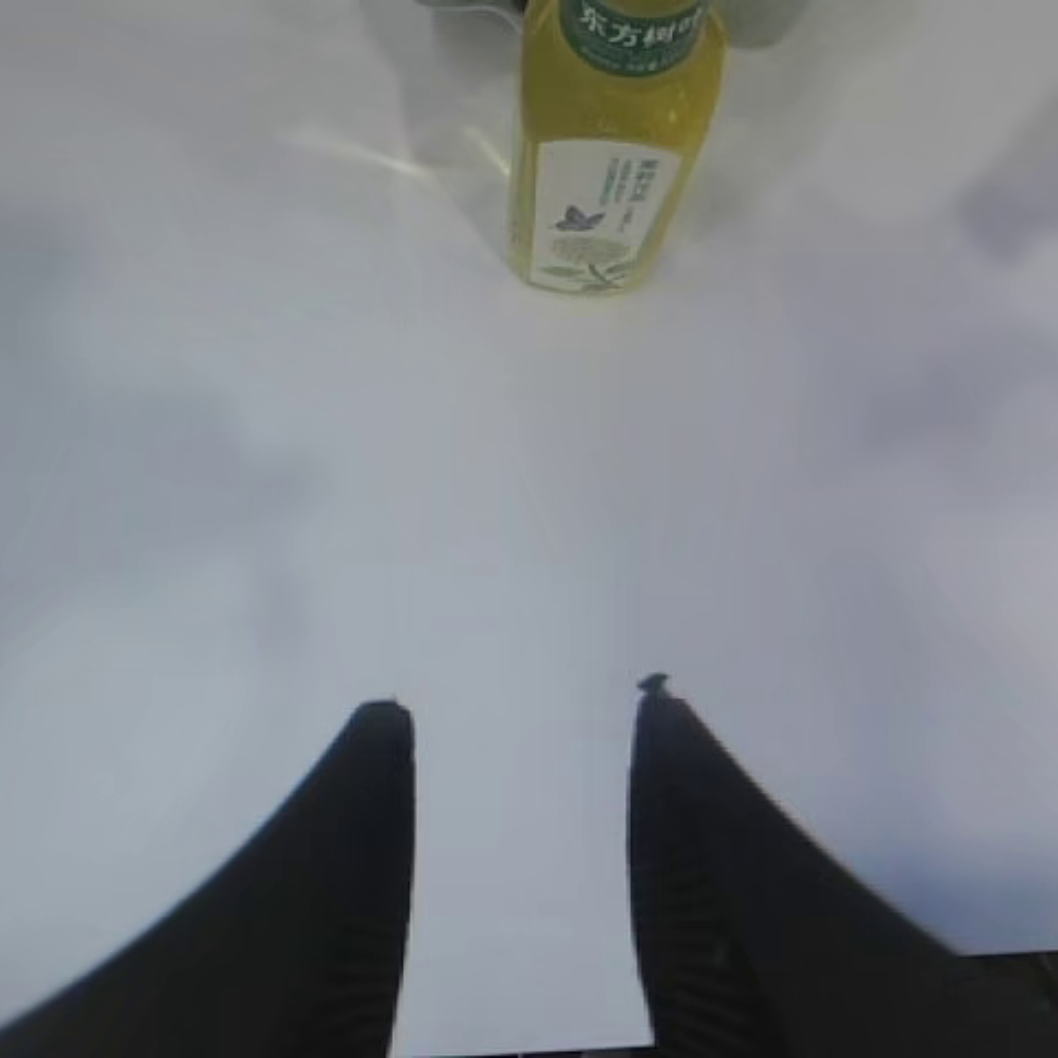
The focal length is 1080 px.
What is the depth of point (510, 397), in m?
0.440
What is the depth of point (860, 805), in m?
0.414
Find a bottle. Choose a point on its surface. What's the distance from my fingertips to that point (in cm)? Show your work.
Where the fingertips would meet: pixel (521, 779), depth: about 12.0 cm
Bottle: pixel (611, 144), depth: about 32.6 cm
Forward = object depth - fingertip depth = 32.6 - 12.0 = 20.6 cm
Right of the fingertips: about 3.1 cm
Down from the fingertips: about -13.6 cm
Distance = sqrt(forward^2 + right^2 + down^2) = sqrt(20.6^2 + 3.1^2 + (-13.6)^2) = 24.9 cm
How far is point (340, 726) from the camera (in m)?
0.414
